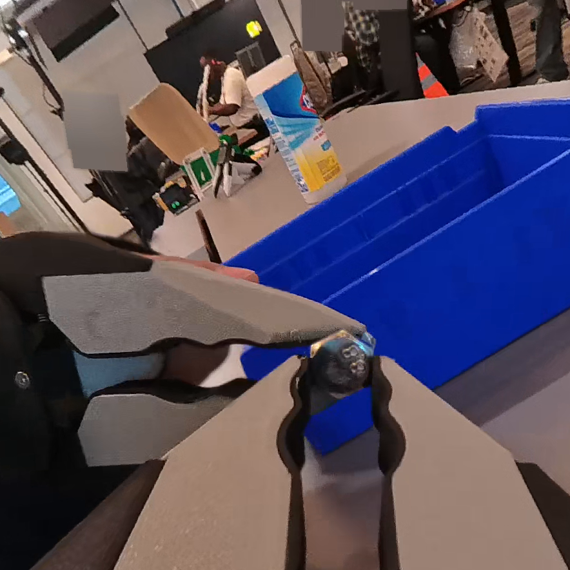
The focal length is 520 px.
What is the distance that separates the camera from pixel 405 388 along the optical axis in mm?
113

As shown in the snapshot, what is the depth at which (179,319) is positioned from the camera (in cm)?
16.0

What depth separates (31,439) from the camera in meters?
0.183

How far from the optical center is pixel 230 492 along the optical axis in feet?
0.271

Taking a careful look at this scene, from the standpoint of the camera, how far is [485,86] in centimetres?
479.4

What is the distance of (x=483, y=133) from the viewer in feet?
1.650

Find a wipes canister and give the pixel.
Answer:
[300, 140]

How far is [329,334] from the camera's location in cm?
14.8

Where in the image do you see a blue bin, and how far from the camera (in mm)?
(494, 260), 317 mm
